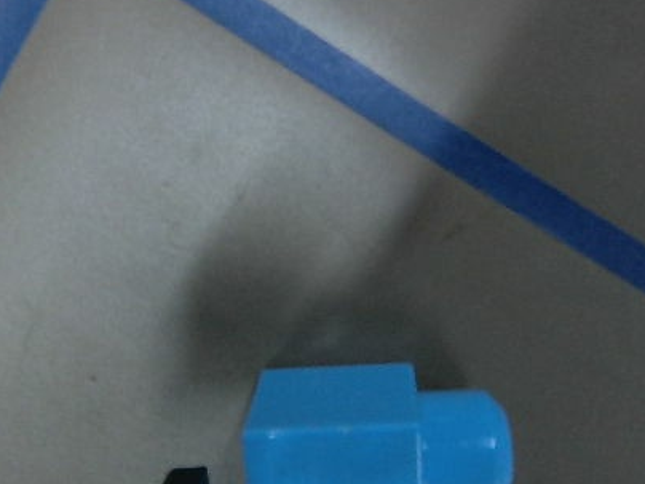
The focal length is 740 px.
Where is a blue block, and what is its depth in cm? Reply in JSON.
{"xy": [375, 476], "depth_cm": 15.3}
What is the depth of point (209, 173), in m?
0.17
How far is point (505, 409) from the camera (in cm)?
18.7
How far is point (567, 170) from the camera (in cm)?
17.4
